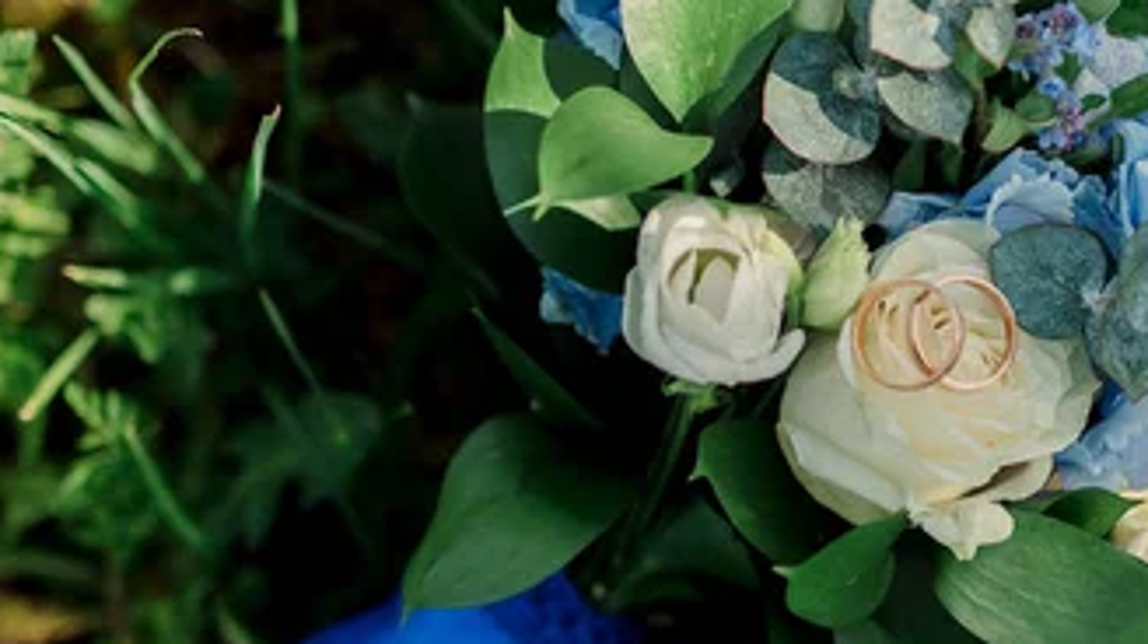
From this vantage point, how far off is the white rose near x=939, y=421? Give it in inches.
19.0
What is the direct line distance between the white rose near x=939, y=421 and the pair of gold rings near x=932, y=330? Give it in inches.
0.6
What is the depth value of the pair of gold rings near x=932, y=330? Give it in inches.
18.9
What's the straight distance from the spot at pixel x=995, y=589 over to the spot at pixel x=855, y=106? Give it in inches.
3.7
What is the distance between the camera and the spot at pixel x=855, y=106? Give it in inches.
19.8
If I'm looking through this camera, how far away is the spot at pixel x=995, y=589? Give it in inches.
20.5
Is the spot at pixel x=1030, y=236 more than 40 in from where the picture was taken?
no
